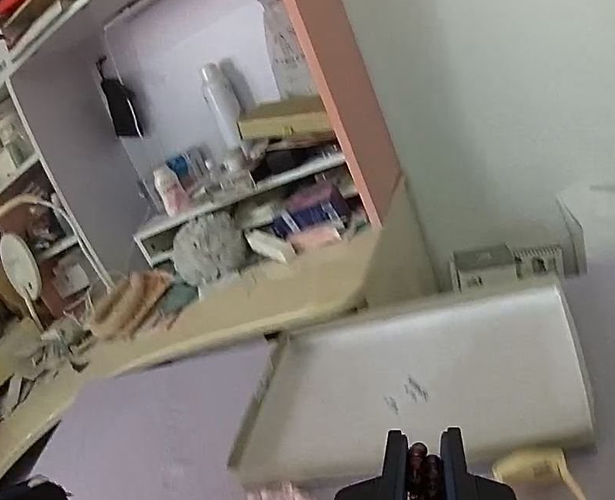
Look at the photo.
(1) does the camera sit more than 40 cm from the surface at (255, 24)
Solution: Yes
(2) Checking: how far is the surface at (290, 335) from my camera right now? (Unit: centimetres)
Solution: About 52.2 cm
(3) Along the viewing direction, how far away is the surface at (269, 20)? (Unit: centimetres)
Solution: About 82.0 cm
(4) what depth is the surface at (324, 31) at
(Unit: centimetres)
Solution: About 69.0 cm
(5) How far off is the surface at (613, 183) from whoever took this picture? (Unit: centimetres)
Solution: About 80.9 cm
